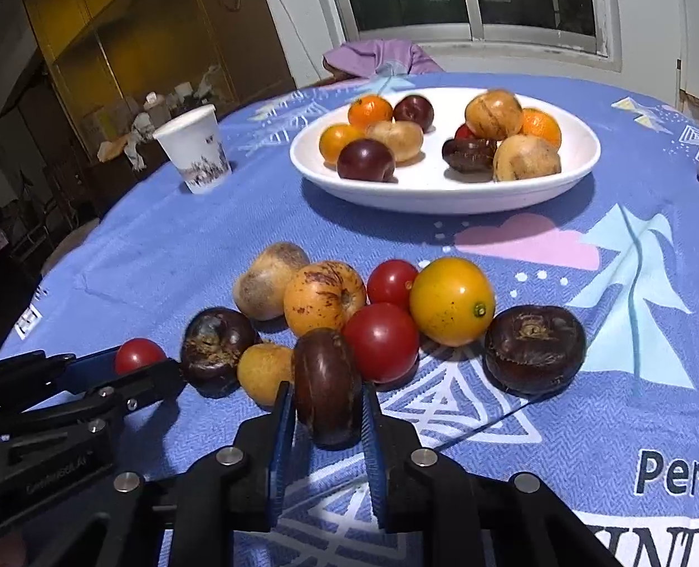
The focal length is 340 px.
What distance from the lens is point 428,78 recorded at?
488 mm

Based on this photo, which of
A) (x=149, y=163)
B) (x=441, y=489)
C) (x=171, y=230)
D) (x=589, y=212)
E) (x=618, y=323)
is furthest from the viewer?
(x=149, y=163)

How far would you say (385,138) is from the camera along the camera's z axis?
0.800 ft

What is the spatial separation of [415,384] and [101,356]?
0.535 feet

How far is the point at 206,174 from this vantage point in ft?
1.10

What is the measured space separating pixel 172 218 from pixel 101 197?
160.7cm

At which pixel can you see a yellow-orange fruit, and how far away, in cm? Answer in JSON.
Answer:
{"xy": [451, 300], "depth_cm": 12.6}

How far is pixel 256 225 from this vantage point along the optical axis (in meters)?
0.26

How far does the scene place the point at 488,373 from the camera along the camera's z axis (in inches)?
5.26

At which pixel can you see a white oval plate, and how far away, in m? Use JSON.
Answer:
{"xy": [442, 193], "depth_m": 0.170}

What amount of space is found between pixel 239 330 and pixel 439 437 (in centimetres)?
9.9

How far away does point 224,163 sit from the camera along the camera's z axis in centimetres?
34.6

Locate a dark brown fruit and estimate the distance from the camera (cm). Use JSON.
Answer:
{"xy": [327, 385], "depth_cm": 11.0}

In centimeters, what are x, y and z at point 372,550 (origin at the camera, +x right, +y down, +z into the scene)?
(1.0, 9.1, 9.2)

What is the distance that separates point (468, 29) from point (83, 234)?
81.47 inches

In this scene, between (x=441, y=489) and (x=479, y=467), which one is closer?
(x=441, y=489)

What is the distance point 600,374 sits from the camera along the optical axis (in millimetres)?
117

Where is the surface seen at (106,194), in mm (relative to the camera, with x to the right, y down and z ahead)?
(-1222, -479, 1381)

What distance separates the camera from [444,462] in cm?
7.3

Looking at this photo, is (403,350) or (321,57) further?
(321,57)
